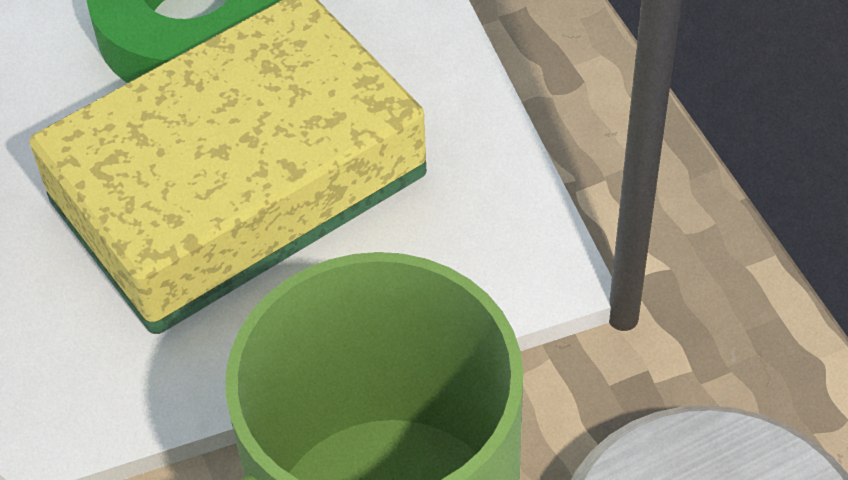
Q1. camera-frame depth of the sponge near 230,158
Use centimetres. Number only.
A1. 51.5

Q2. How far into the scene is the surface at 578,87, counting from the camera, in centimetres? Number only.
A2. 58.2

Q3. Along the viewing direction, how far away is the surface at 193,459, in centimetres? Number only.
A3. 50.2

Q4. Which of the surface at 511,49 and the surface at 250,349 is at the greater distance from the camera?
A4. surface at 511,49

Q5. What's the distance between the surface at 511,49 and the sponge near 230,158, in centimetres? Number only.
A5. 12.5

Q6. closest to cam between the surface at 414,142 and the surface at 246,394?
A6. surface at 246,394

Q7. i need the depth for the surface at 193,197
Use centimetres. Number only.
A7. 50.7

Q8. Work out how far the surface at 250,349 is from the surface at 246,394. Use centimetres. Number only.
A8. 1.2

